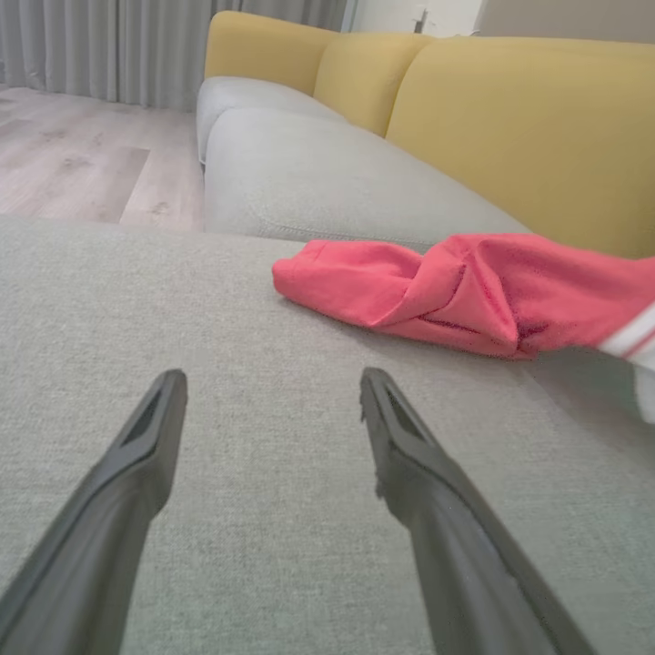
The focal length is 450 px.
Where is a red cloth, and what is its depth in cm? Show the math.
Location: (511, 297)
Edges: (532, 234), (535, 354)
Size in pixels = √((535 - 532)² + (354 - 234)²) = 120 px
Physical size ≈ 7.9 cm
Depth = focal length × physical size / size in pixels = 450 × 7.9 / 120 = 29.6 cm
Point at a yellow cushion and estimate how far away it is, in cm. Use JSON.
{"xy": [366, 60], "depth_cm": 176.1}
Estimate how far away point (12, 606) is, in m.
0.05
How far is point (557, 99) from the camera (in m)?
0.82
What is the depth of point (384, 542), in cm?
18.3
